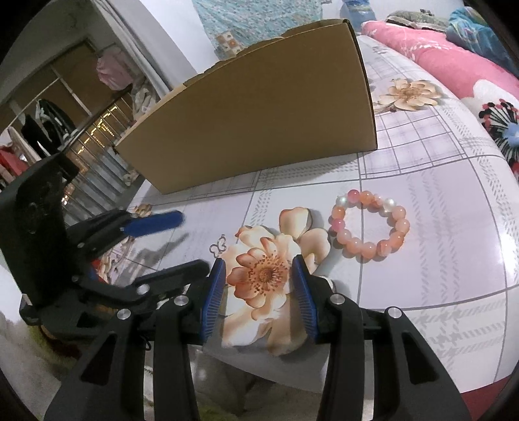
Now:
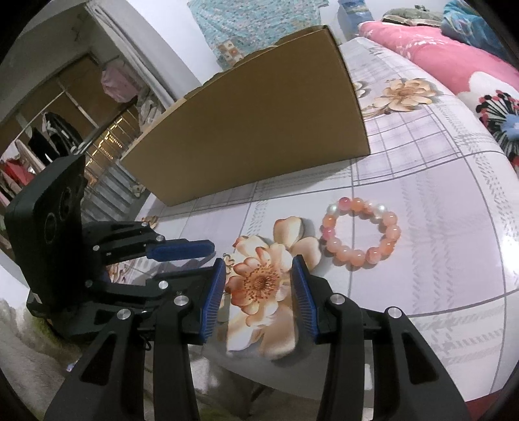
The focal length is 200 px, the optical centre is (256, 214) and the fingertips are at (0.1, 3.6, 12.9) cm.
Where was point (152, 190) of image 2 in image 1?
[148, 177]
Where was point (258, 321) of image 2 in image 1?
[265, 314]
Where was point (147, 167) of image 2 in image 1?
[142, 155]
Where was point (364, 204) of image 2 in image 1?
[373, 197]
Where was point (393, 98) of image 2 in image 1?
[399, 97]
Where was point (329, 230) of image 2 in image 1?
[339, 222]
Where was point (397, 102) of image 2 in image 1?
[403, 101]
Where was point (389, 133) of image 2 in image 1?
[395, 130]
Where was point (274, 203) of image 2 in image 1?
[279, 193]
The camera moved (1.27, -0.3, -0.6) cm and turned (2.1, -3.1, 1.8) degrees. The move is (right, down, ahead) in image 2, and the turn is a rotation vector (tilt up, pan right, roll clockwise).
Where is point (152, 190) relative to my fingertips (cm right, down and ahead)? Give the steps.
Match in image 1: (148, 177)
Lens distortion: too large to triangulate
Depth ≈ 27.2 cm
Right of the camera ≈ -15.7 cm
Down from the camera ≈ -3.6 cm
From the fingertips = (right, down, depth) − fingertips = (-15.7, -3.6, 27.2) − (0.1, 3.6, 12.9) = (-15.8, -7.2, 14.3) cm
Would the fingertips close on that exact spot? no
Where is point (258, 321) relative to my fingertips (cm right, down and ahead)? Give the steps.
Match in image 1: (265, 314)
Lens distortion: too large to triangulate
Depth ≈ 12.1 cm
Right of the camera ≈ 0.1 cm
Down from the camera ≈ 7.2 cm
From the fingertips = (right, down, depth) − fingertips = (0.1, 7.2, 12.1) − (0.1, 3.6, 12.9) = (0.0, 3.6, -0.8) cm
Would the fingertips close on that exact spot? no
